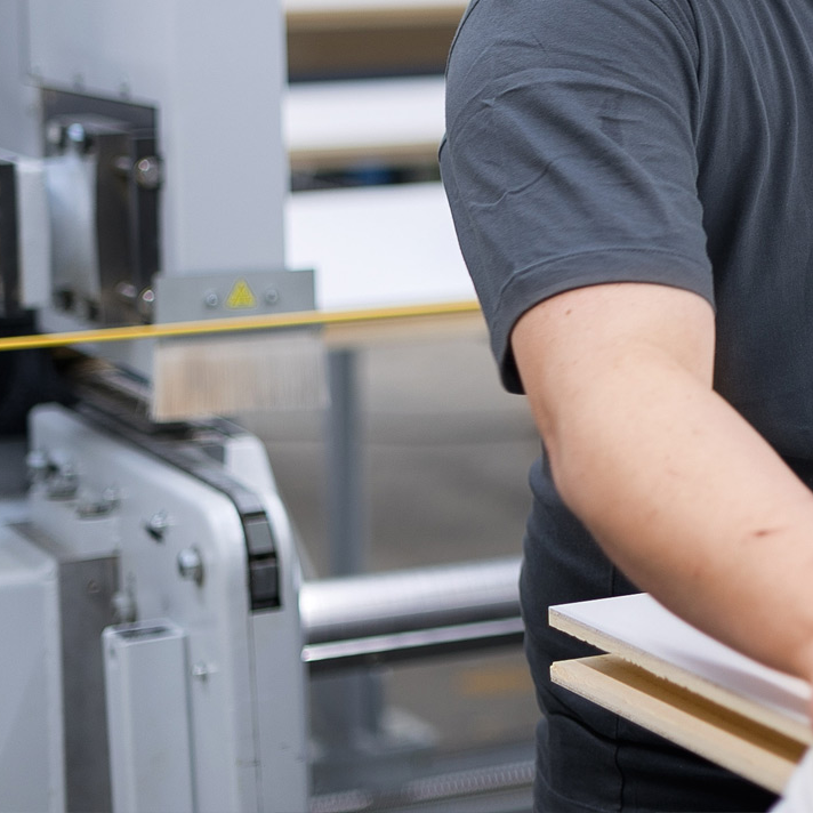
| camera-to-machine leg seen at (348, 558) distance | 325 centimeters |
| the metal roller observed depth | 227 centimeters |
| measured depth of pixel (236, 147) | 182 centimeters |
| the metal roller seen at (410, 614) ↔ the machine leg seen at (348, 558) distance | 100 centimeters |
| camera range to pixel (498, 95) | 143 centimeters |
| dist pixel (236, 147) to pixel (198, 626) | 32 centimeters |
